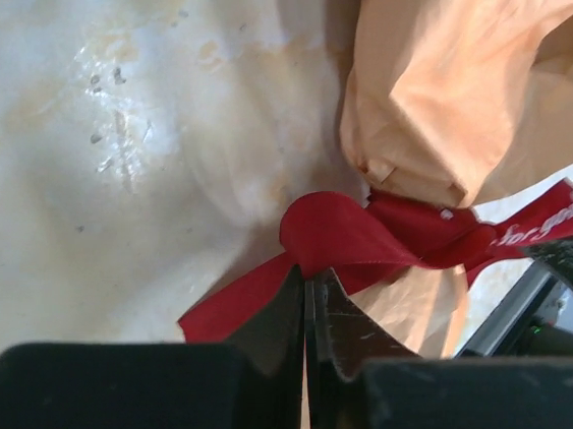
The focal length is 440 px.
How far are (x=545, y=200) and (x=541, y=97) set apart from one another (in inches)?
2.20

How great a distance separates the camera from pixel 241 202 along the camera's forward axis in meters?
0.166

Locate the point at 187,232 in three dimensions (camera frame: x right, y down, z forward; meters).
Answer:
(-0.034, 0.006, 0.154)

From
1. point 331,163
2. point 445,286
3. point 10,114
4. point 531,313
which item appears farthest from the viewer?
point 531,313

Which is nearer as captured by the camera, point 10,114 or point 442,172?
point 10,114

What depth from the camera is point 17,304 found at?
0.123m

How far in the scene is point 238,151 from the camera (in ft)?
0.525

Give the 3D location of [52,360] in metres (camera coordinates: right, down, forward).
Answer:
(-0.018, 0.011, 0.034)

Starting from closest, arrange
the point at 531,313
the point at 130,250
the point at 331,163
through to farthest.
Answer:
the point at 130,250
the point at 331,163
the point at 531,313

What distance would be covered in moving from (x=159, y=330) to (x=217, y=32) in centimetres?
10.3

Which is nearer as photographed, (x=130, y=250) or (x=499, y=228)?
(x=130, y=250)

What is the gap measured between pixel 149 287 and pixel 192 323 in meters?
0.022

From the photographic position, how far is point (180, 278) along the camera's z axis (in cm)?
15.6

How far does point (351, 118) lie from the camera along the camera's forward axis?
0.166 m

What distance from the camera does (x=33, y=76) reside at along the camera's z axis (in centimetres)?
11.3

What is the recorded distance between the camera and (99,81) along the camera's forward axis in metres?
0.123

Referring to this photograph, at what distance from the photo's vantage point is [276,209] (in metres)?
0.179

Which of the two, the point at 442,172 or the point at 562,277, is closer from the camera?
the point at 442,172

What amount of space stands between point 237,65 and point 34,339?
0.105 meters

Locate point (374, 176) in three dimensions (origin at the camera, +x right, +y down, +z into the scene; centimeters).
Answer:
(3.5, -1.5, 17.1)

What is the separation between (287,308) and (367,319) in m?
0.019

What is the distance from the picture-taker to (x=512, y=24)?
124 mm

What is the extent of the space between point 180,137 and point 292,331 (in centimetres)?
8.2
